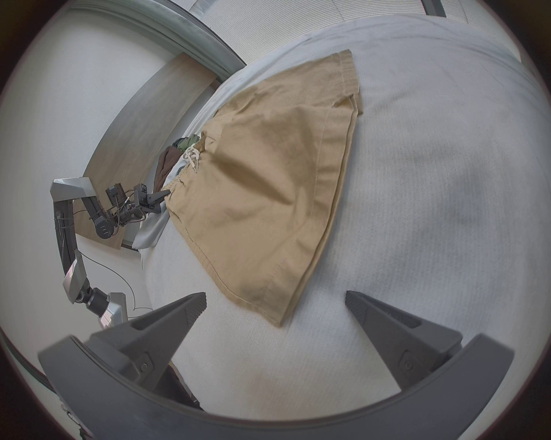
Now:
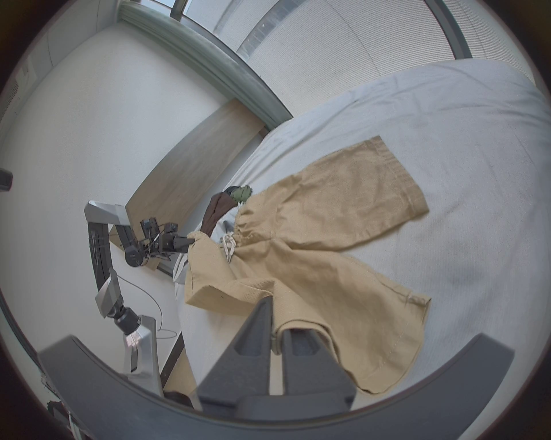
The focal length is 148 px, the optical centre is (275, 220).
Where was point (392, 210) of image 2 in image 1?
[327, 103]
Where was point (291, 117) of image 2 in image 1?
[244, 65]
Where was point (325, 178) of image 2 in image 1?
[264, 101]
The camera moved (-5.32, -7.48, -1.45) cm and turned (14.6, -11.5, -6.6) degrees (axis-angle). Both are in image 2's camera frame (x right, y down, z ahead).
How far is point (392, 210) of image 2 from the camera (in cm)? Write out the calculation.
Same point in image 1: (327, 103)
Lens distortion: too large to triangulate
Depth ≈ 16.6 cm
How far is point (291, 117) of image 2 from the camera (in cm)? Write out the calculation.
Same point in image 1: (244, 65)
Lens distortion: too large to triangulate
Depth ≈ 110.4 cm
